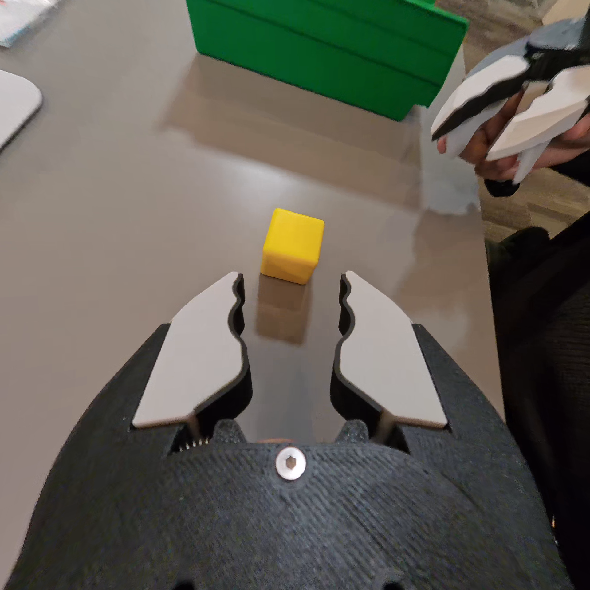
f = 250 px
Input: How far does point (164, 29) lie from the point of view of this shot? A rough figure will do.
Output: About 30 cm from the camera.
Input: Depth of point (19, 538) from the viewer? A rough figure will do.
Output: It's roughly 13 cm from the lens.
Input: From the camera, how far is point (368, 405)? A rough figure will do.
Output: 7 cm.
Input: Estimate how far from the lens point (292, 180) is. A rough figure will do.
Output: I'd estimate 26 cm.
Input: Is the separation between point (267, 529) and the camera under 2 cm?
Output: No
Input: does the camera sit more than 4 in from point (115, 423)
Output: No
